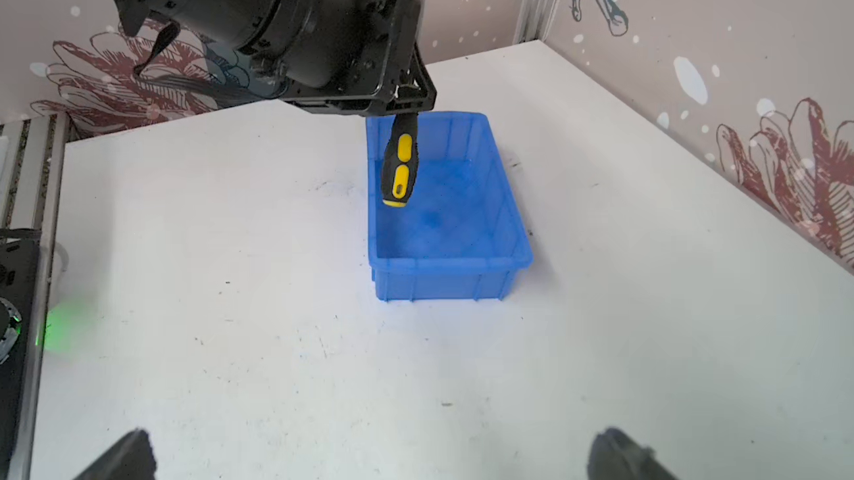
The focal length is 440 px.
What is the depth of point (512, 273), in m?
0.364
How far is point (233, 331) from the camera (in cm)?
37.4
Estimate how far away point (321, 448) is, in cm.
31.4
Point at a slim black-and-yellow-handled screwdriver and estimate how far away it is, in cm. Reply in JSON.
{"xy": [400, 164], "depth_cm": 31.9}
